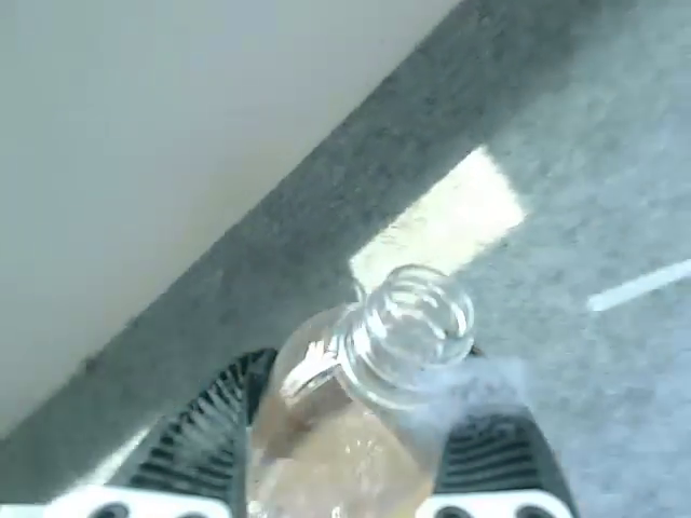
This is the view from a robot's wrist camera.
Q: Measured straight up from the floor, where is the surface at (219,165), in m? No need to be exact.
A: 0.04 m.
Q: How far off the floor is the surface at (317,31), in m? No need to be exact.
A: 0.06 m.
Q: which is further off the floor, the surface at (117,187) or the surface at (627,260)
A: The surface at (117,187).
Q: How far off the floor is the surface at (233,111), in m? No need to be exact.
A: 0.06 m.
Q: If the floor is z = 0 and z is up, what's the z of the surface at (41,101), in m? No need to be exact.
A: 0.15 m.
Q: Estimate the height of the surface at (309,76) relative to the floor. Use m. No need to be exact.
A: 0.04 m.
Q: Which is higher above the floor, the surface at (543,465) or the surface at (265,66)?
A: The surface at (543,465).
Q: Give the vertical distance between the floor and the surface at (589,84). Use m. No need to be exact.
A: 0.00 m.
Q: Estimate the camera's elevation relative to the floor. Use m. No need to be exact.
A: 0.22 m.
